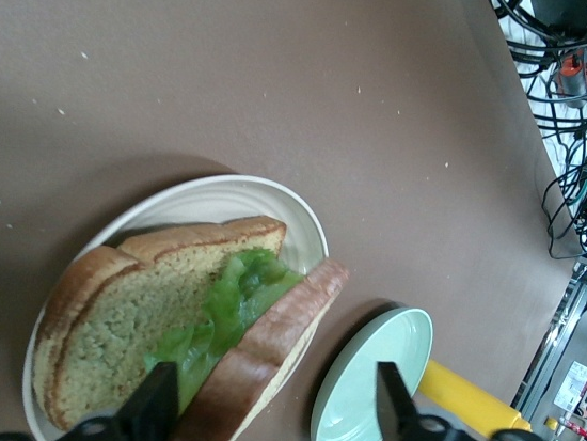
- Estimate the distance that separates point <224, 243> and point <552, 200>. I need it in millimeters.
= 758
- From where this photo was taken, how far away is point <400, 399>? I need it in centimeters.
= 12.3
